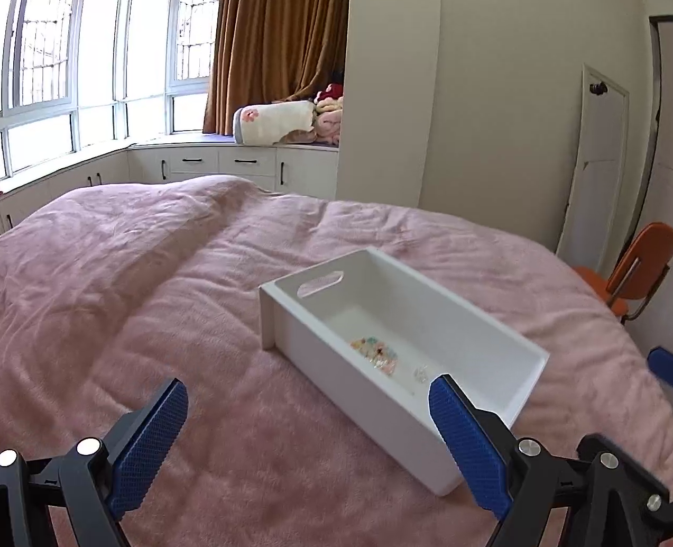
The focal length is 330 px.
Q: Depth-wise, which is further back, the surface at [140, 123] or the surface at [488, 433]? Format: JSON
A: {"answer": "surface at [140, 123]"}
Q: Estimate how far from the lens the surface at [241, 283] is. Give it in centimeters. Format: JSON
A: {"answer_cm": 49.4}
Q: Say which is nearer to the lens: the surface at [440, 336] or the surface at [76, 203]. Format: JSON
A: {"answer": "surface at [440, 336]"}
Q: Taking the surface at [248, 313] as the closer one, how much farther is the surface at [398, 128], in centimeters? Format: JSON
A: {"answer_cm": 82.8}
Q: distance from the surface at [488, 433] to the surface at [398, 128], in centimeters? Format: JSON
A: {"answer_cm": 138.5}
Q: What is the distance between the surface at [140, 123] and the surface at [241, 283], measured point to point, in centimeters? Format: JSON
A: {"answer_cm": 269.5}
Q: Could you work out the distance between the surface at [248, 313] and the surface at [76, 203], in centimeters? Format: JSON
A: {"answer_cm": 85.0}
